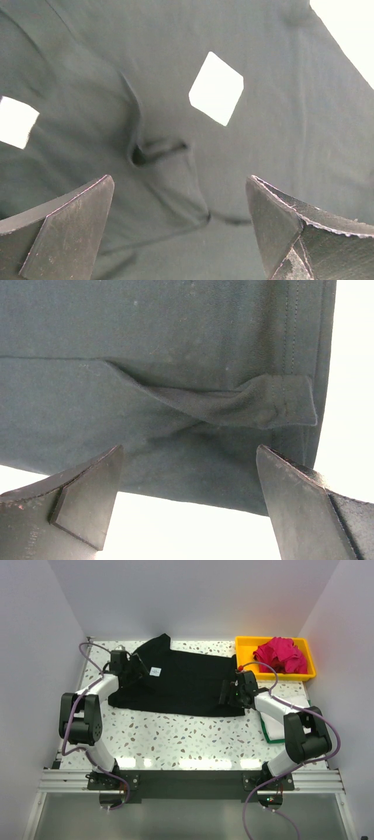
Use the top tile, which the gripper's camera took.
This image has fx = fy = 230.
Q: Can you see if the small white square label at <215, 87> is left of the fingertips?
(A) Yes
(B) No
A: (B) No
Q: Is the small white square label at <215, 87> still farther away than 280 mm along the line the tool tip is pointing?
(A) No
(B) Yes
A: (A) No
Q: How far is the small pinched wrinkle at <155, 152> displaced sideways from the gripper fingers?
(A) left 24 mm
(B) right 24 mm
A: (A) left 24 mm
